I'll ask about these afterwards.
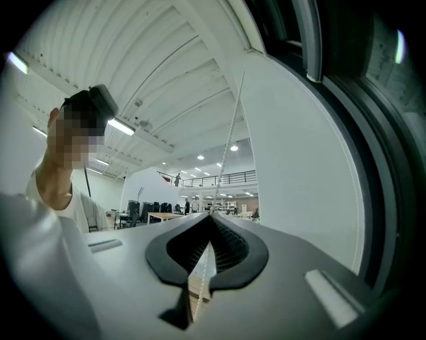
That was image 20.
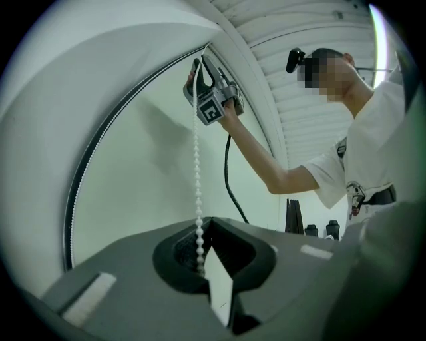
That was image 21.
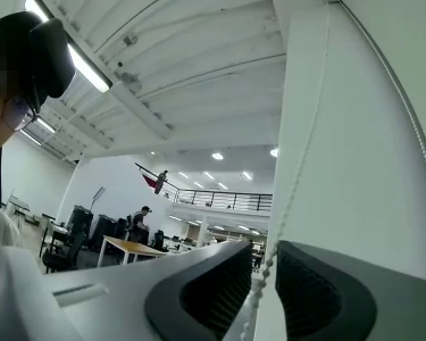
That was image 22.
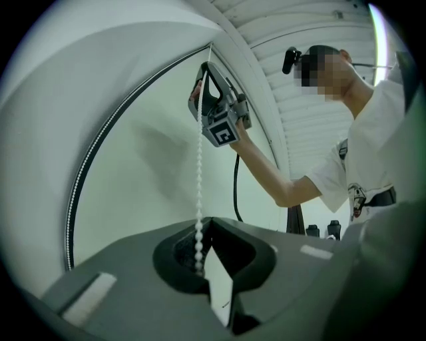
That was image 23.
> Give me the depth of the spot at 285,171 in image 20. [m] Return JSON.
{"estimate_m": 0.18}
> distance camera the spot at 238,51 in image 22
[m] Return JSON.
{"estimate_m": 1.12}
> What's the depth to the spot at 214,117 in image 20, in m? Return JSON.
{"estimate_m": 1.51}
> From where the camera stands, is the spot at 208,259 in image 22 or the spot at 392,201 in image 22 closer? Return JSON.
{"estimate": "spot at 208,259 in image 22"}
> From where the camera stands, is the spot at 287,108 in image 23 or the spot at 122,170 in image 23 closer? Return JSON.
{"estimate": "spot at 122,170 in image 23"}
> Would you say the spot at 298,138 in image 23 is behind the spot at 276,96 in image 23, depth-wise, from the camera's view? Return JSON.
{"estimate": true}
